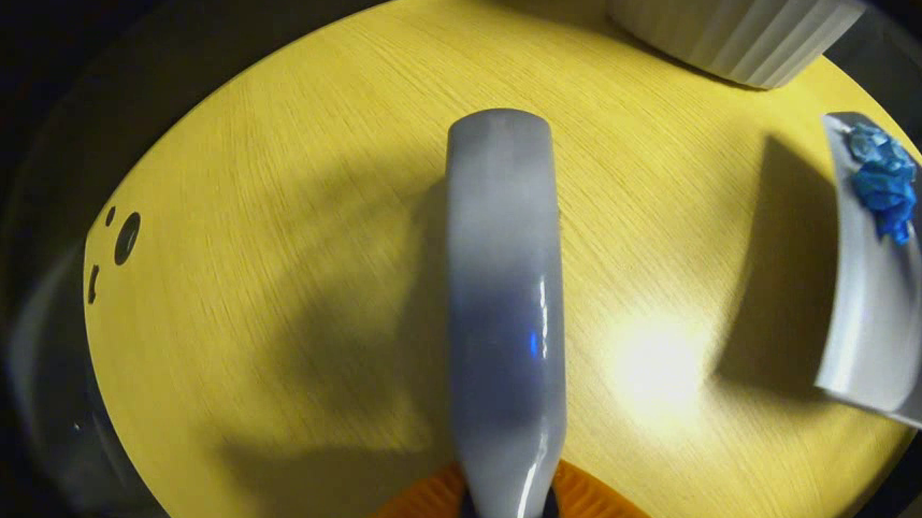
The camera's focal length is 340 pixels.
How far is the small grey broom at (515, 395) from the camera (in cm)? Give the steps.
Real size ≈ 3.3 cm
Opposite edges: (451, 397), (565, 394)
Size in the image = sqrt((565 - 451)^2 + (397 - 394)^2) = 114 px
Distance from the camera = focal length * real size / size in the image = 340 * 3.3 / 114 = 9.8 cm
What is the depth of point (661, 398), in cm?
13.7
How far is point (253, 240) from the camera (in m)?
0.141
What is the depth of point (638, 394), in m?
0.137
